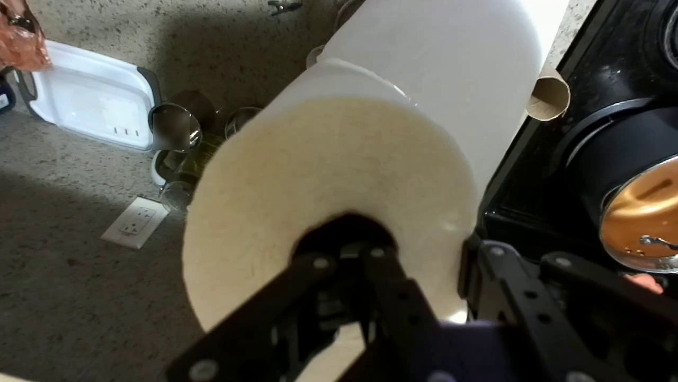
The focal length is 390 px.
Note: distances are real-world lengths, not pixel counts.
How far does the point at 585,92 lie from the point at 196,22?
2.134 feet

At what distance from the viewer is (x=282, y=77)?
71.2 cm

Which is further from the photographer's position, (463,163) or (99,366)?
(99,366)

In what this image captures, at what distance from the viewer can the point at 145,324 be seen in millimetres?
564

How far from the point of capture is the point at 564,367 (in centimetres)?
7.2

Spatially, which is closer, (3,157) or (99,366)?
(99,366)

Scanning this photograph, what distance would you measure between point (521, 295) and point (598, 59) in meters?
0.625

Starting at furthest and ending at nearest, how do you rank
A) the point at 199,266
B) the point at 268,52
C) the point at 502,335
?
the point at 268,52, the point at 199,266, the point at 502,335

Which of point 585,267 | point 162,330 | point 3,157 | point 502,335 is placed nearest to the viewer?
point 502,335

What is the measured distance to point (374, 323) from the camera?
0.323 feet

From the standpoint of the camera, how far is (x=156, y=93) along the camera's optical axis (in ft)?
2.508

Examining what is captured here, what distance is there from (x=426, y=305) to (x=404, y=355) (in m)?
0.021

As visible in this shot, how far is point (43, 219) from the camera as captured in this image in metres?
0.656

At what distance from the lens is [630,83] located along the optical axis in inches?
23.28

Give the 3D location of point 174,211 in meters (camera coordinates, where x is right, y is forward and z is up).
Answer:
(-0.309, 0.719, -0.038)

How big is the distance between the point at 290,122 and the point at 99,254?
646 mm

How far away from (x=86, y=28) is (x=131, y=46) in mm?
85

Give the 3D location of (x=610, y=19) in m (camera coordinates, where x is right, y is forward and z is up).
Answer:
(0.375, 0.543, 0.239)

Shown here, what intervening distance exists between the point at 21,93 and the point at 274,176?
0.967 metres

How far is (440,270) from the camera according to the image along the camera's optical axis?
145 millimetres

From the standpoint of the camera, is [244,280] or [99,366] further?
[99,366]

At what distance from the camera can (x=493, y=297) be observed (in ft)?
0.365

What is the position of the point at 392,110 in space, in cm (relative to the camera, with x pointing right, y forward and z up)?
(1.6, 12.2, 2.5)
